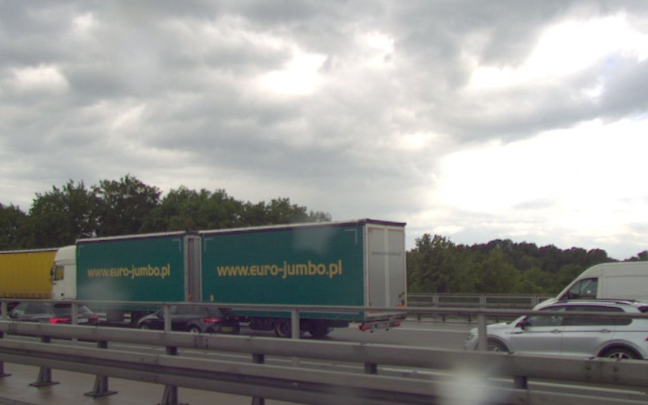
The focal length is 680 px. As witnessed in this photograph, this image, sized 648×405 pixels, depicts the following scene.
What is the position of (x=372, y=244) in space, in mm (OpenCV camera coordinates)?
(1523, 1295, 21645)

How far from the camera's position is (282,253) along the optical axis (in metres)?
23.9

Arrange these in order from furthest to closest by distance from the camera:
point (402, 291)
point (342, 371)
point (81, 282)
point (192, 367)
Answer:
1. point (81, 282)
2. point (402, 291)
3. point (192, 367)
4. point (342, 371)

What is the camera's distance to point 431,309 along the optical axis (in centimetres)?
711

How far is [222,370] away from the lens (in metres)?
11.2

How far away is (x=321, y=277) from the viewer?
22.7 m

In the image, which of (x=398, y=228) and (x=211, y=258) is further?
(x=211, y=258)

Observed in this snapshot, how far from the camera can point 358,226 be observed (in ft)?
72.0

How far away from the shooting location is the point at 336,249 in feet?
73.7

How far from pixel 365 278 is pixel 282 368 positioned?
39.4 ft

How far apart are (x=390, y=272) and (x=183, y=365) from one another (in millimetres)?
11705

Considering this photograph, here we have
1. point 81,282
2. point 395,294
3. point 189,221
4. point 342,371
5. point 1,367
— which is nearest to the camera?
point 342,371

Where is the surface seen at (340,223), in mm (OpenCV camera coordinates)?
(494, 668, 22483)

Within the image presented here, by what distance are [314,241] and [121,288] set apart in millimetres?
10868

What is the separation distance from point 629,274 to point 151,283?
706 inches

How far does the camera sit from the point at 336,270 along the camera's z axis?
22.4 meters

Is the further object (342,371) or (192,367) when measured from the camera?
(192,367)

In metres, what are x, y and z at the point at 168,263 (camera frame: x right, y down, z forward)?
(-6.38, 2.41, 27.51)

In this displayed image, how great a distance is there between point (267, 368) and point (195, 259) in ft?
57.2

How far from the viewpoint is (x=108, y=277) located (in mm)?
29802

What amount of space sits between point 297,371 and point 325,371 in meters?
0.53

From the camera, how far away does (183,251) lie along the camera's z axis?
88.2 ft

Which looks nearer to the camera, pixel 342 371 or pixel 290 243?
pixel 342 371
